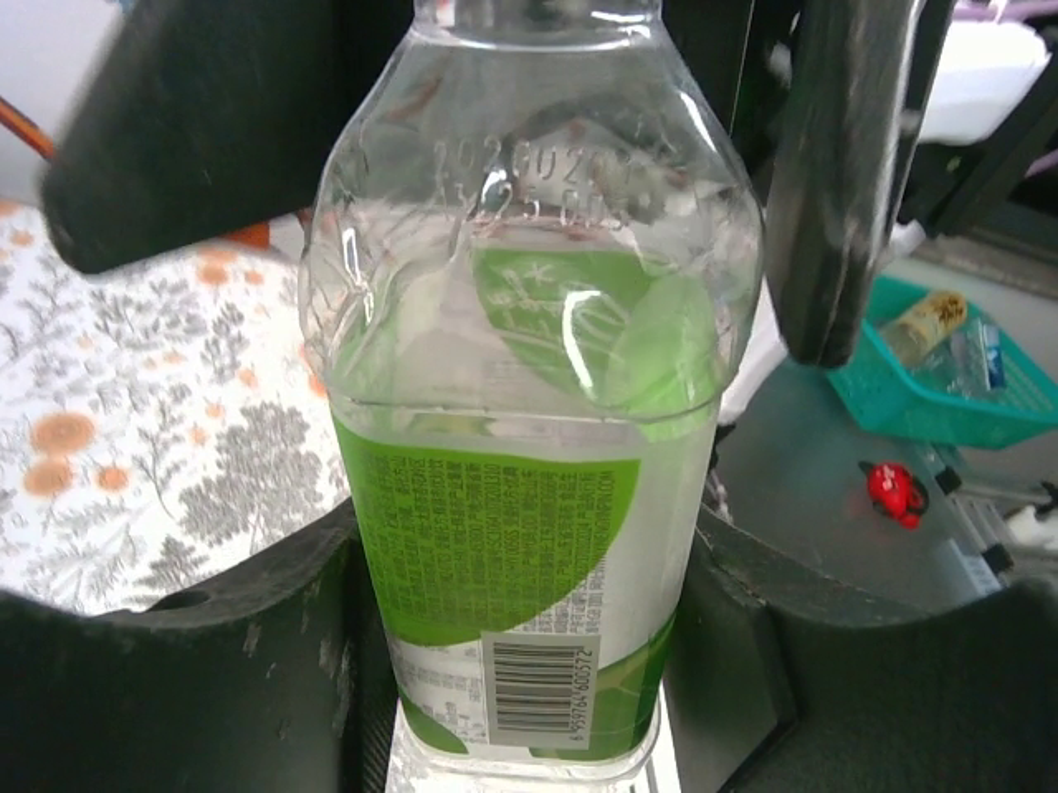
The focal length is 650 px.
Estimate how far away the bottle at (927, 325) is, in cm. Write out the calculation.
True size ≈ 5.8 cm
Opposite edges: (913, 307), (941, 341)
Apparent size = sqrt((941 - 913)^2 + (341 - 307)^2) = 44 px
Distance from the camera = focal length * true size / apparent size = 650 * 5.8 / 44 = 85.7 cm
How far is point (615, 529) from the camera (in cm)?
8.2
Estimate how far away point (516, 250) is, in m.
0.071
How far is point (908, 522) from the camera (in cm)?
71.4
